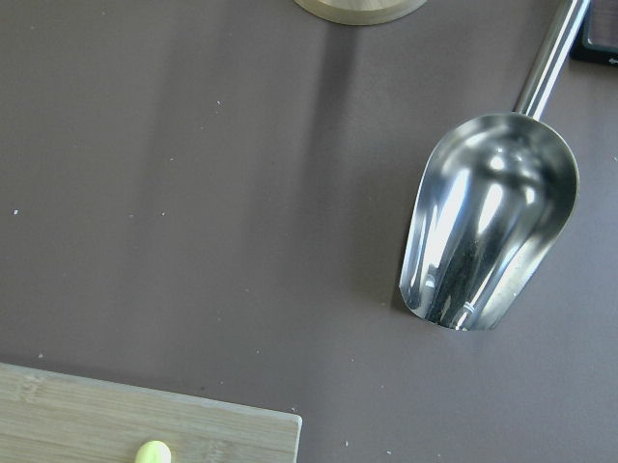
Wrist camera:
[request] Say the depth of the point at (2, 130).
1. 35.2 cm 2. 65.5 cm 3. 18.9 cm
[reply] 1. 35.2 cm
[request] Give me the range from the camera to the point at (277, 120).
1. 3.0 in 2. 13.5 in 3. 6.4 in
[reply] 2. 13.5 in
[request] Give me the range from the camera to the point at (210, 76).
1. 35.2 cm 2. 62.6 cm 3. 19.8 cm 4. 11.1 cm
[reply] 1. 35.2 cm
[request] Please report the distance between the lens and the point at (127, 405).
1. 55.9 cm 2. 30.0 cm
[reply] 2. 30.0 cm
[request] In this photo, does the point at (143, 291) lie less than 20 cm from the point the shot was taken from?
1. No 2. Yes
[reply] 1. No
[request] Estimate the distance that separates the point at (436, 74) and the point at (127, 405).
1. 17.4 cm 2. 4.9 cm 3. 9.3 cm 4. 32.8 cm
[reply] 4. 32.8 cm
